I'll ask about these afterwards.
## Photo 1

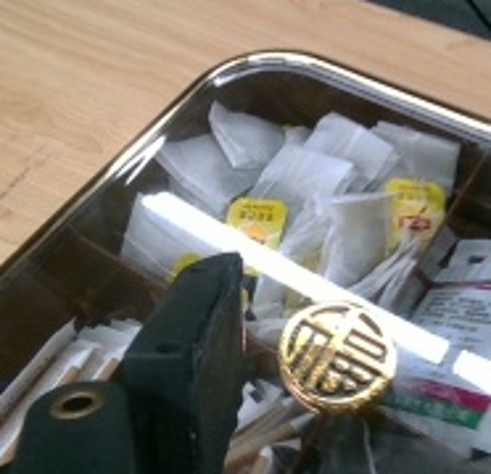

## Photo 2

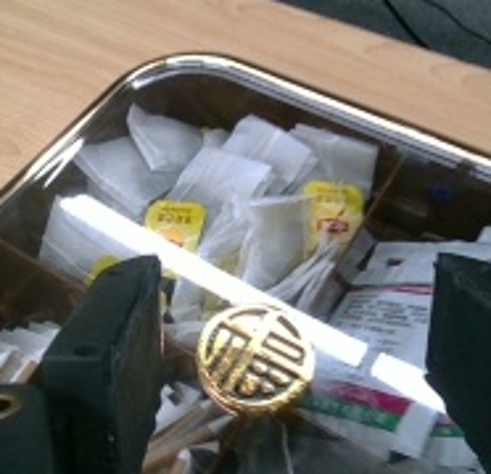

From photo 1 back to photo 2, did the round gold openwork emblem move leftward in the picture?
yes
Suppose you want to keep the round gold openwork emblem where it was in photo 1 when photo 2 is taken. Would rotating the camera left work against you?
no
